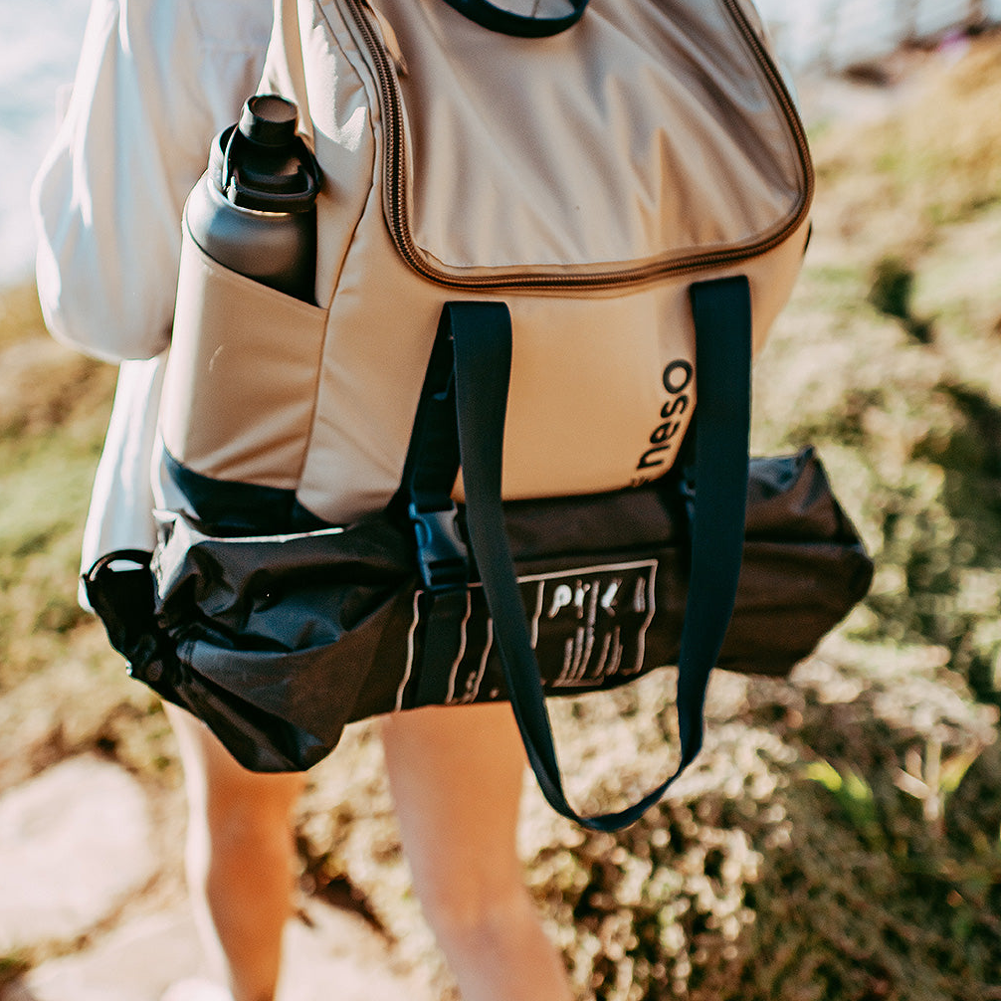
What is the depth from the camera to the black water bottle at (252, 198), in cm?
85.5
